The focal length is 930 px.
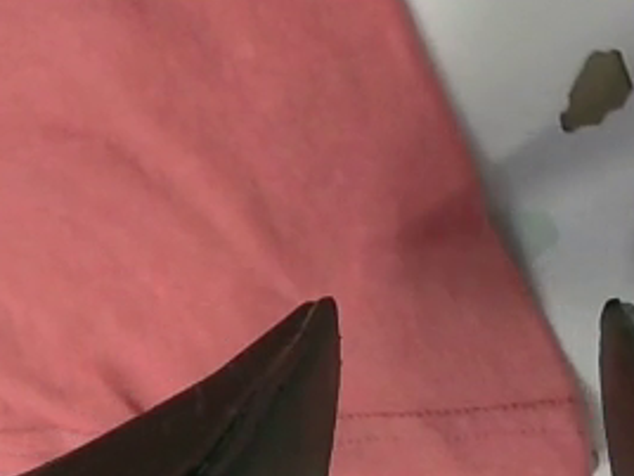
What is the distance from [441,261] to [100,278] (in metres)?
0.075

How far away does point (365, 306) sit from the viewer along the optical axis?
17.8 cm

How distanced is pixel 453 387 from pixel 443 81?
0.065 m

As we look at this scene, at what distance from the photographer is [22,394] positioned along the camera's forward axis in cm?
23.4

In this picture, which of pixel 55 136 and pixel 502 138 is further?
pixel 55 136

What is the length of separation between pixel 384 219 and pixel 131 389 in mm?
83

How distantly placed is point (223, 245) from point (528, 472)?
76mm

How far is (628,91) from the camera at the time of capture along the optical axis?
0.134m

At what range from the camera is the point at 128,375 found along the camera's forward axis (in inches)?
8.48

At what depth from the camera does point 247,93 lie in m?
0.161

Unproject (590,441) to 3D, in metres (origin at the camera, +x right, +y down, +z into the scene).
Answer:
(0.053, 0.040, 0.176)

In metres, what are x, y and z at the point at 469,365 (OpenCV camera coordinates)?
(0.029, 0.024, 0.176)

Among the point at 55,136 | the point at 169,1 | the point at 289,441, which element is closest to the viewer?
the point at 289,441

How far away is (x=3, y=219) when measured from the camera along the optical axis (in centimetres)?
20.1

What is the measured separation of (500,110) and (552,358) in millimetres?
51

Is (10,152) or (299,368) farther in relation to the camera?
(10,152)

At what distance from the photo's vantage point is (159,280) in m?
0.194

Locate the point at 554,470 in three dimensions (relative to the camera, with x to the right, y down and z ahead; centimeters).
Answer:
(4.8, 4.7, 18.3)

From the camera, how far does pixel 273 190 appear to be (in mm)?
170

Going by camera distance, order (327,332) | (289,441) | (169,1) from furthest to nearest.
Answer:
1. (169,1)
2. (327,332)
3. (289,441)

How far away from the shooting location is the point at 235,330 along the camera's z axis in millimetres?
195

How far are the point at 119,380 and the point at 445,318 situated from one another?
83mm
